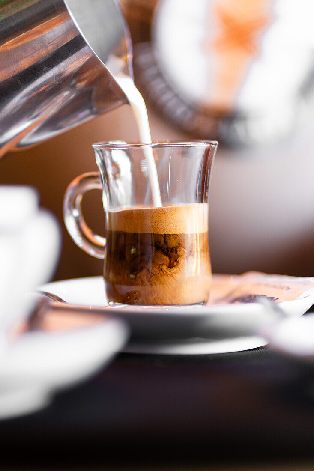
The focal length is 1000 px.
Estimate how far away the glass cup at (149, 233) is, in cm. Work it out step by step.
Edge pixels: (139, 143), (139, 305)
Actual size ~ 8.0 cm
Size in the image = 305 - 143 = 162 px
Depth = focal length * actual size / size in the image = 1000 * 8.0 / 162 = 49.4 cm
